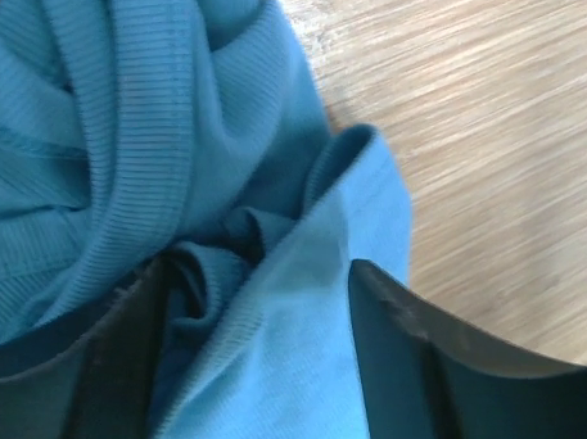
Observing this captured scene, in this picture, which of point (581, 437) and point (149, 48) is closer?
point (581, 437)

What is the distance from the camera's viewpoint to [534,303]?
26.0 cm

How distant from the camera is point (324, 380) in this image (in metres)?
0.164

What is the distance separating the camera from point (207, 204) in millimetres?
132

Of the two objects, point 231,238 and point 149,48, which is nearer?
point 149,48

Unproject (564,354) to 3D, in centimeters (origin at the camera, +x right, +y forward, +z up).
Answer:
(15.6, 29.7, -7.8)

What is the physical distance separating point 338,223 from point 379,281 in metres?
0.030

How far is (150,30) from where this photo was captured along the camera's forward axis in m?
0.108

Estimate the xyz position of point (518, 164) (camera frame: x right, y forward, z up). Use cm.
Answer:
(9.2, 21.0, 2.3)

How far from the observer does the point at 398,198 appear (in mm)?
165

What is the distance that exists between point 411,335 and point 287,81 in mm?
76

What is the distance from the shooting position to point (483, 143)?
0.196 meters

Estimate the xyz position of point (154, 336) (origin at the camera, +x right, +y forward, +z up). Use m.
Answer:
(-0.035, 0.126, -0.029)

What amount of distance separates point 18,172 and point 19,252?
0.073 feet

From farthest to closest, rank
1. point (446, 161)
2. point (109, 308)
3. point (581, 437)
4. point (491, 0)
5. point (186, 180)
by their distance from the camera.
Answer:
point (446, 161) > point (491, 0) > point (186, 180) > point (109, 308) > point (581, 437)

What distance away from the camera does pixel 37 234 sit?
128 mm

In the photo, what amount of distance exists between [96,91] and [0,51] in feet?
0.069

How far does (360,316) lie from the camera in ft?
0.421

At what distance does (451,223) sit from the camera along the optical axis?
0.209 meters

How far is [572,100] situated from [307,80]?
0.123m

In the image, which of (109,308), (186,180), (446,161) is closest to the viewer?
(109,308)

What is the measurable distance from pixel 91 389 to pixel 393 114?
0.130 meters
